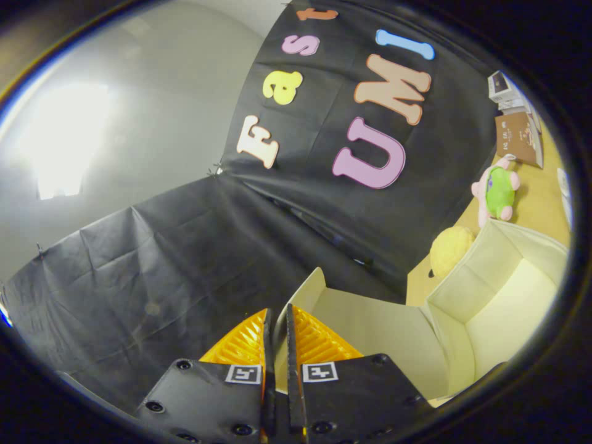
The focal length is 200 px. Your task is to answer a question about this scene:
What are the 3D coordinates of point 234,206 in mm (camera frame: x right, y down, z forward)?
(-318, -92, 1008)

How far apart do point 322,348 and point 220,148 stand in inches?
60.86

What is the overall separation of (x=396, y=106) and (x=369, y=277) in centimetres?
93.4

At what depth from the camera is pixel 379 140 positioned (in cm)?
77.6

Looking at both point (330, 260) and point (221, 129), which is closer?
point (330, 260)

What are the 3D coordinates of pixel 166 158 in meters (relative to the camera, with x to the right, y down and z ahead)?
(-0.938, -0.549, 1.196)

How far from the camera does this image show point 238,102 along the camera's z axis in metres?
1.02

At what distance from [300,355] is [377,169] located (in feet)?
3.00

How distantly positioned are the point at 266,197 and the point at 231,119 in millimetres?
662

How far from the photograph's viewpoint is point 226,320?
581 millimetres

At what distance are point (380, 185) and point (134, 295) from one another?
1145 millimetres

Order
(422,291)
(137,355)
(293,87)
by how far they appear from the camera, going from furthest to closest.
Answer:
1. (293,87)
2. (422,291)
3. (137,355)

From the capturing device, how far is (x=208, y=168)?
1.42 meters

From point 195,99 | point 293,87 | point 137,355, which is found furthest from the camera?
point 195,99

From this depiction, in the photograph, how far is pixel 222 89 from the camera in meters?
1.05

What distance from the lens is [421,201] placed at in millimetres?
793

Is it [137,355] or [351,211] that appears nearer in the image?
[137,355]

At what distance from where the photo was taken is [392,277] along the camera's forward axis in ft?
3.15

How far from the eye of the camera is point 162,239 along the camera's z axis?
2.390 feet

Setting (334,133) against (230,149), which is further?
(230,149)

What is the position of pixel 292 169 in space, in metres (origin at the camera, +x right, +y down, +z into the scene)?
(-0.015, -0.319, 1.047)

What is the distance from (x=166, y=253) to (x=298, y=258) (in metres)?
0.58

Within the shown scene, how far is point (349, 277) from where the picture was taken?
903 mm
